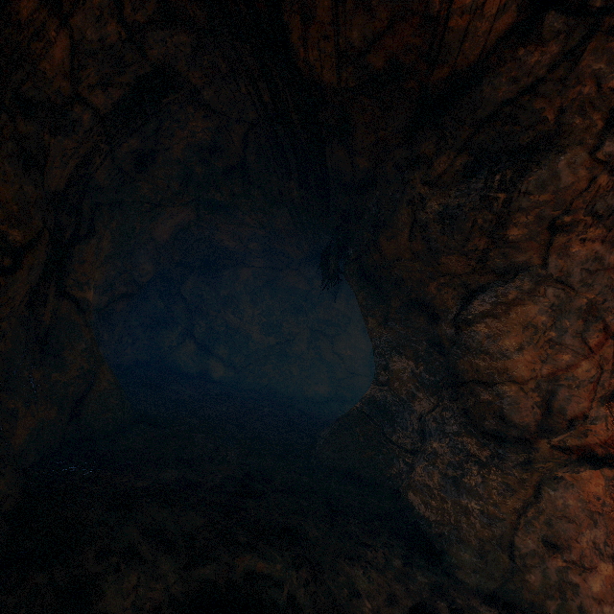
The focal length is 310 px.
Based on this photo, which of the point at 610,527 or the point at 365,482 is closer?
the point at 610,527

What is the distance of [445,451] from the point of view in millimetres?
3994

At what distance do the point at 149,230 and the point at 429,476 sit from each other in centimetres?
691

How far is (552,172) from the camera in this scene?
2.91m

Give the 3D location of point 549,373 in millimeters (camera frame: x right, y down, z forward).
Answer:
(2618, 721, 3318)

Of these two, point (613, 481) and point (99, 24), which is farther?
point (613, 481)

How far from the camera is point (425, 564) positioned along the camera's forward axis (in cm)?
295

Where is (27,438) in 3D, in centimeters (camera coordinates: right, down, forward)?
(-293, 138, 322)

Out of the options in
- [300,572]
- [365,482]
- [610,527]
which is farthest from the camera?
[365,482]

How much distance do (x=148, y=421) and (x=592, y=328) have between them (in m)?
6.10

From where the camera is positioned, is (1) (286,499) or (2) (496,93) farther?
(1) (286,499)

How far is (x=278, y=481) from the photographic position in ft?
13.4

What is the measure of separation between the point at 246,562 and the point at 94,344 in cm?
380

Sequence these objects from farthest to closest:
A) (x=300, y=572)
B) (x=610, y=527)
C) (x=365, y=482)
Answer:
(x=365, y=482) > (x=610, y=527) > (x=300, y=572)

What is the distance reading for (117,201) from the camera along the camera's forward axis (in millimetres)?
4988

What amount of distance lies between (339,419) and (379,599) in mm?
3428

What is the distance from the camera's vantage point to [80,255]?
420cm

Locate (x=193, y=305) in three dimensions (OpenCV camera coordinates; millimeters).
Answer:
(-3738, -47, 10094)

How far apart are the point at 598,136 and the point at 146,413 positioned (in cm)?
704

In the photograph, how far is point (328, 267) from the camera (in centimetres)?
697

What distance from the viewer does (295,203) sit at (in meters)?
6.69

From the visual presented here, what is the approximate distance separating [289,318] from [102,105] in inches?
332

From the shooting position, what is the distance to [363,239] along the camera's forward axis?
5.45m
